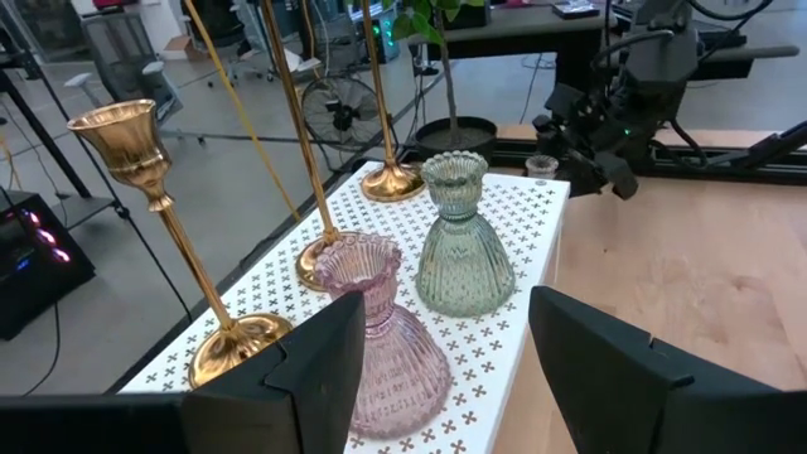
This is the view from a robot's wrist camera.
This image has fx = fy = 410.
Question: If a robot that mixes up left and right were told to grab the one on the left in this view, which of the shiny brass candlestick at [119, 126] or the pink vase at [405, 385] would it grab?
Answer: The pink vase

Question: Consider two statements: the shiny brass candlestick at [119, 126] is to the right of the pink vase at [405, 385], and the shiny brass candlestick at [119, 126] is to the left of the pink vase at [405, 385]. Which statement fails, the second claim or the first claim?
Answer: The first claim

